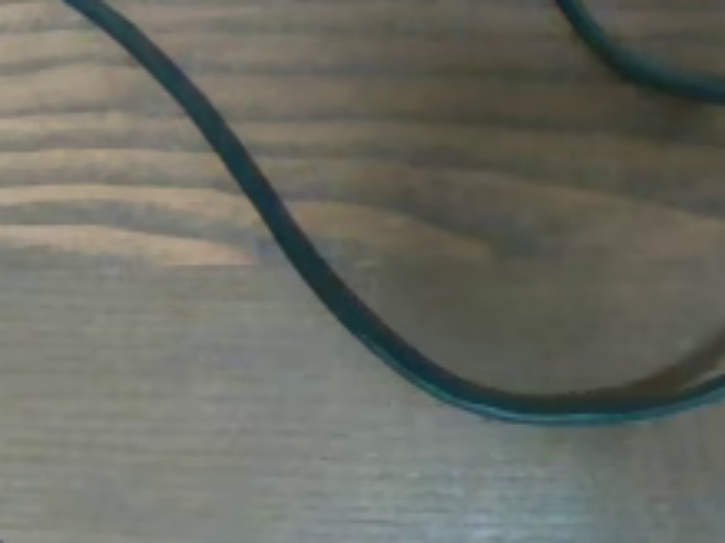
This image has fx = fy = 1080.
Q1. Distance of the surface at (269, 521) relative to the surface at (190, 299) (inches)?
A1. Estimated: 2.3 in.

Q2. Has the surface at (91, 435) got more than 16 in of space between it and the camera? True or false?
A2. False

Q3. Give me the range from the camera to the surface at (190, 299). Report lengths in inches.
A3. Looks like 10.7 in.

Q4. Determine whether the surface at (51, 428) is positioned at a distance of less than 20 in from the camera. True or false?
A4. True

Q5. What depth does the camera see the surface at (448, 359) at (inches)?
A5. 10.0 in, roughly.

Q6. How far back from the lens is the surface at (422, 114) (inches)?
A6. The surface at (422, 114) sits about 10.5 in away.

